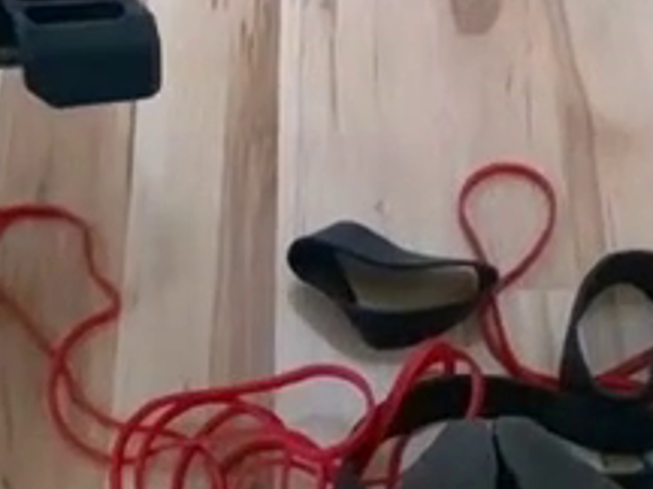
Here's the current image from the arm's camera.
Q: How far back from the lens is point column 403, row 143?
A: 305 mm
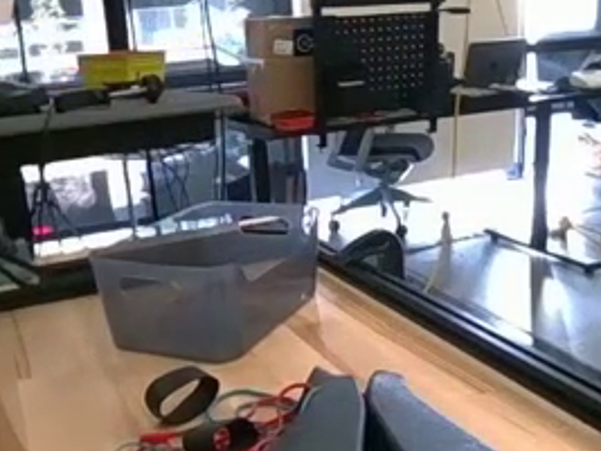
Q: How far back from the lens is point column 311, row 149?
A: 3674 mm
